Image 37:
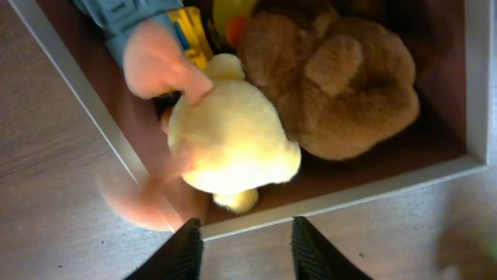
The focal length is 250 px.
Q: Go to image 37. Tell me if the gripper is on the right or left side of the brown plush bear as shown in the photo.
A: left
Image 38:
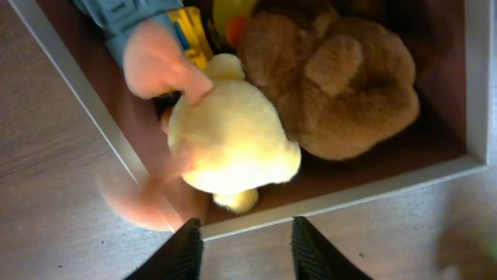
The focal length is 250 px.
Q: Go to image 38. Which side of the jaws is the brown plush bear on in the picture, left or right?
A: right
